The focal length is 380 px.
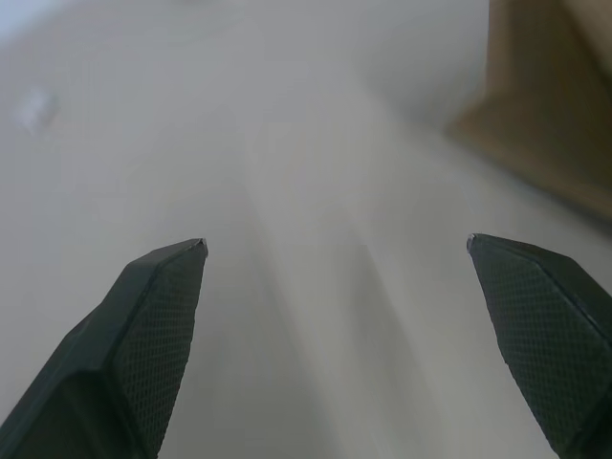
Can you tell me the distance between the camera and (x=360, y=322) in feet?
0.515

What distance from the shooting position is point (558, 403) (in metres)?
0.066

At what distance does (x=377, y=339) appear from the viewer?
151 millimetres

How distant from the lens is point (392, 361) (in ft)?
0.474

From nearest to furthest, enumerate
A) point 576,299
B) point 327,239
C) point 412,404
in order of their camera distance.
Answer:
1. point 576,299
2. point 412,404
3. point 327,239

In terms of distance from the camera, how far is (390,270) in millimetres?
164

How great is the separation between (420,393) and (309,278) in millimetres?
67

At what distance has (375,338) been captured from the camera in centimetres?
15.1

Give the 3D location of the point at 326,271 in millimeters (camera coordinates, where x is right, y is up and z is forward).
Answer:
(9, -18, 174)

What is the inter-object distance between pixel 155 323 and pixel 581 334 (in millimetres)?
73

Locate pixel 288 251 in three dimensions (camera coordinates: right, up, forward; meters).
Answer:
(-0.009, -0.010, 0.185)

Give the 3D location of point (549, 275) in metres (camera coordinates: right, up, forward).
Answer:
(0.045, -0.008, 0.069)

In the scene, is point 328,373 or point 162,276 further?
point 328,373

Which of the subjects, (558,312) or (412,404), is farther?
(412,404)

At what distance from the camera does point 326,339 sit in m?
0.157

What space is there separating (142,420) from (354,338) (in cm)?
10.5

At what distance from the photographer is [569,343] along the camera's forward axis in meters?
0.064

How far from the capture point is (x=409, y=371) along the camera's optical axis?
0.458 ft

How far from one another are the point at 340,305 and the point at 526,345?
0.305ft

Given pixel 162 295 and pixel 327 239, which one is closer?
pixel 162 295

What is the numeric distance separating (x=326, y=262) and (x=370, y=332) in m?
0.039

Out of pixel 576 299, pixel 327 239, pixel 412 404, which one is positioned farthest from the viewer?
pixel 327 239

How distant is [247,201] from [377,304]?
94 mm
